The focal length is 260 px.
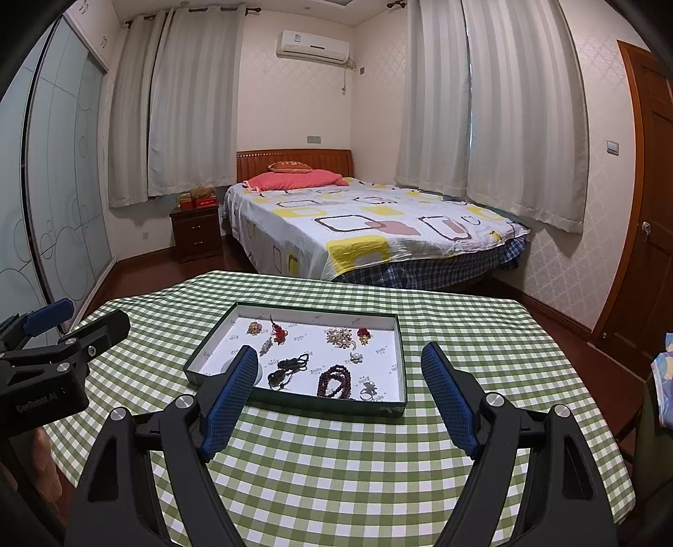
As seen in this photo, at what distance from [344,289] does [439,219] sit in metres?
0.784

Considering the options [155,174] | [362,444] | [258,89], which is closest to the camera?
[362,444]

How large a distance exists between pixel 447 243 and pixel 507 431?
1.033 metres

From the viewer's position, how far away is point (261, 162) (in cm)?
239.7

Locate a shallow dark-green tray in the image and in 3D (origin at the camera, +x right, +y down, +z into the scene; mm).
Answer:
(328, 402), at (-15, 156, 307)

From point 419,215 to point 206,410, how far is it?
1.281 metres

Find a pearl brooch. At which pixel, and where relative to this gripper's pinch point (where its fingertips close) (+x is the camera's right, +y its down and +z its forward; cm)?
[341, 337], offset (0.1, 6.6, 34.2)

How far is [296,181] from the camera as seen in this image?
217.9cm

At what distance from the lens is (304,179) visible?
87.43 inches

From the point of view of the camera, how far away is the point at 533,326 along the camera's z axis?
49.3 cm

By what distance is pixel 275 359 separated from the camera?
0.413 m

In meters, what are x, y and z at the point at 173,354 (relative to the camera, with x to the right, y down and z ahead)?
(-0.311, 0.137, 0.396)

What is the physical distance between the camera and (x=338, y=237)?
80.4 centimetres

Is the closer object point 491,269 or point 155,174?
point 491,269

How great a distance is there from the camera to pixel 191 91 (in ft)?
5.400

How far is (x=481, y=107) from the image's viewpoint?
1308 millimetres

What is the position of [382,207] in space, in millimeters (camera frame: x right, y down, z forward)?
(221, -390, 1316)

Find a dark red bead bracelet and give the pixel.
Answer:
(335,381)

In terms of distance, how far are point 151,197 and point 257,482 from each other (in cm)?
259.3

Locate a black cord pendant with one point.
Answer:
(288,370)

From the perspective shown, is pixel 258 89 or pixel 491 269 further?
pixel 258 89
